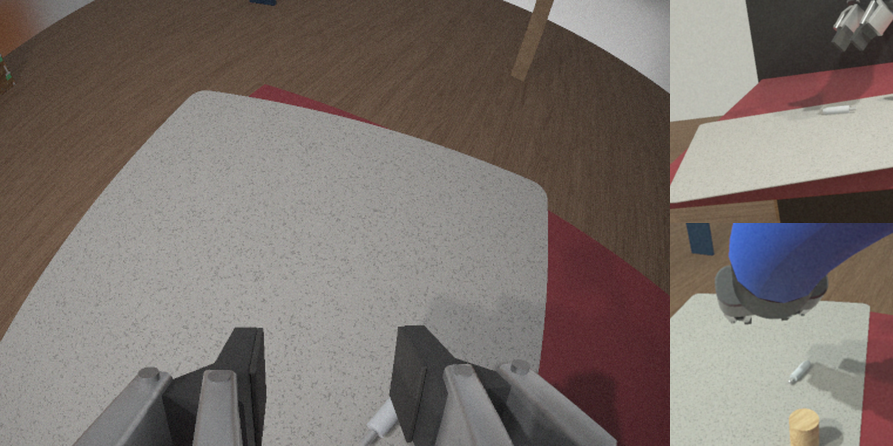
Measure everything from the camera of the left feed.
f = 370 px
fingertips → the plug: 10 cm
